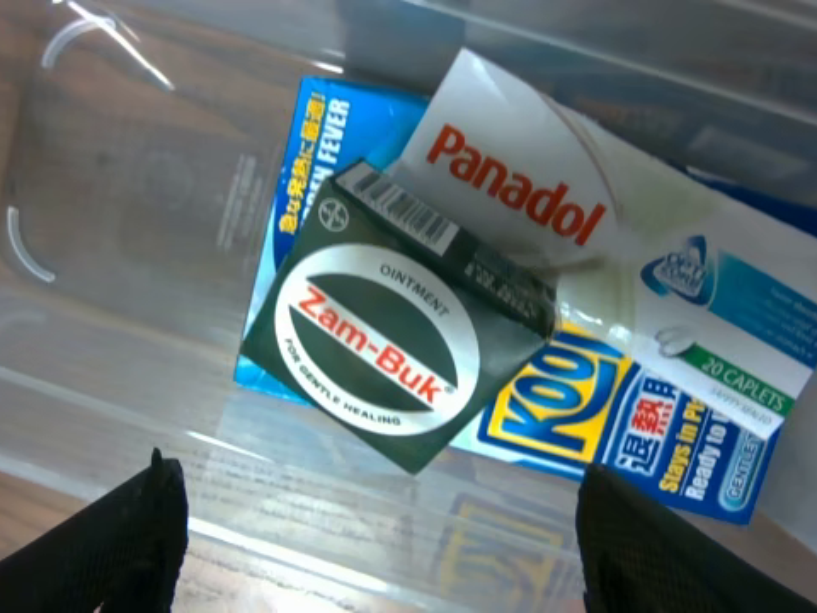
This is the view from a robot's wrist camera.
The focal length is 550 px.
Which lateral side of the fingertips, as seen in the photo, is the white carton seen at 714,290 on? Answer: right
Reply with right or left: which side of the dark green Zam-Buk box seen at 404,322 is the white carton seen at 714,290 on in the image? Answer: right
Gripper should close in on the white carton seen at 714,290. Down or up in the image? Answer: up
Moving forward 9 cm, would the gripper's fingertips go farther than the dark green Zam-Buk box seen at 404,322? Answer: yep
